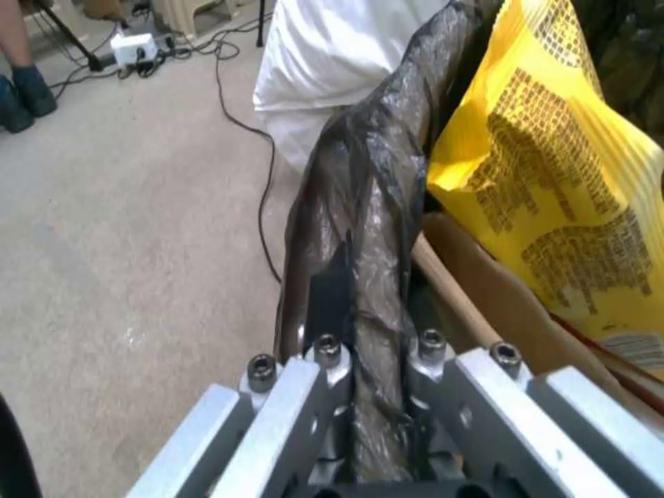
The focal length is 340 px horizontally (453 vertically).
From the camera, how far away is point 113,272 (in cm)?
77.6

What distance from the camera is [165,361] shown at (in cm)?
63.2

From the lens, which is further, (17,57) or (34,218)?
(17,57)

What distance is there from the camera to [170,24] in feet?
5.312

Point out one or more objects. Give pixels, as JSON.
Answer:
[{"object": "yellow wrapper", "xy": [553, 172]}, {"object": "brown paper bag", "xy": [498, 303]}]

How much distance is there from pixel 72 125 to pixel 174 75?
39.3 cm

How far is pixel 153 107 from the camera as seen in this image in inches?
48.81

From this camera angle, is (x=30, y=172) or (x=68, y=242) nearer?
(x=68, y=242)

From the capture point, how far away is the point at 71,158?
1083mm

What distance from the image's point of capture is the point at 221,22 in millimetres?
1709

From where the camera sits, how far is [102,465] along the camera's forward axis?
1.754 feet

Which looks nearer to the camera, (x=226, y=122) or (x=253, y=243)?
(x=253, y=243)

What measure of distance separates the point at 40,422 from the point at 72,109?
3.506ft

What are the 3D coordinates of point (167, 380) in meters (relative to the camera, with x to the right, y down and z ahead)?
(-0.295, 0.172, 0.609)

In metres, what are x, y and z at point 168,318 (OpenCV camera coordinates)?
(-0.330, 0.100, 0.689)

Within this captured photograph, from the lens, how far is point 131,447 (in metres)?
0.547

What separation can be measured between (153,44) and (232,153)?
0.780 m

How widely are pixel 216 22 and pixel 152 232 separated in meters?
1.217
